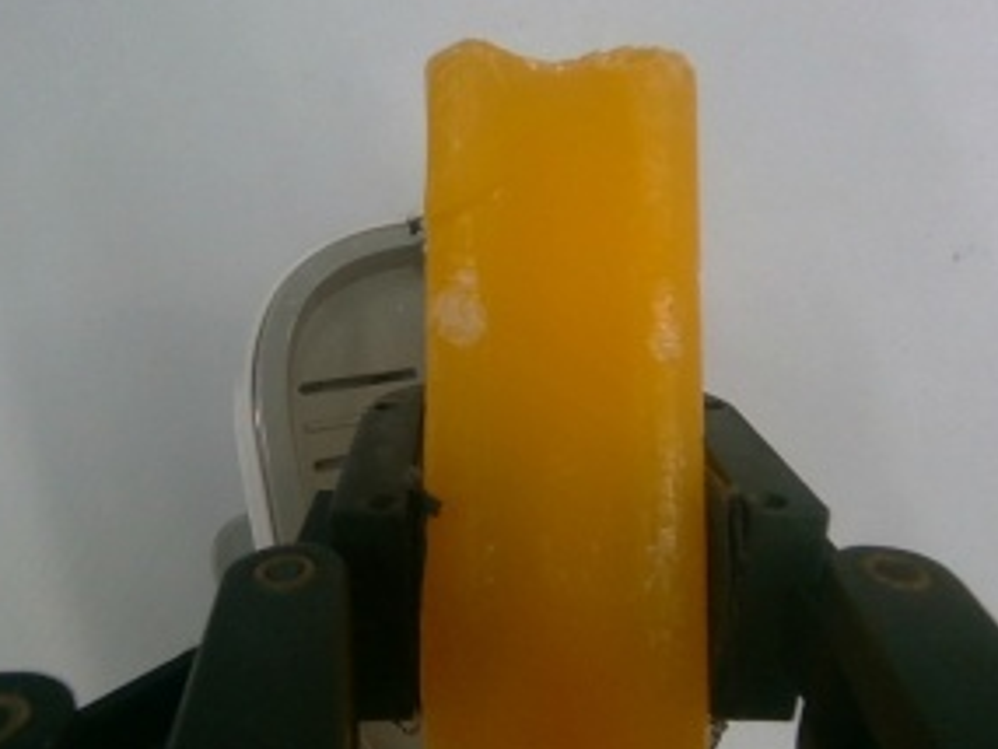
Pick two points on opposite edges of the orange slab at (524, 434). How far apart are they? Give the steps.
Actual span ≈ 3.0 cm
Opposite edges: (425, 434), (702, 434)
Span in the image = 702 − 425 = 277 px
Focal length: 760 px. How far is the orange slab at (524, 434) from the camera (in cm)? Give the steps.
Depth = focal length × actual span / span in the image = 760 × 3.0 / 277 = 8.2 cm
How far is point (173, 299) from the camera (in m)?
0.200
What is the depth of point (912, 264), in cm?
21.6
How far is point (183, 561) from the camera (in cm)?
19.2
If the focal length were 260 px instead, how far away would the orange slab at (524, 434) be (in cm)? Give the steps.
Depth = focal length × actual span / span in the image = 260 × 3.0 / 277 = 2.8 cm
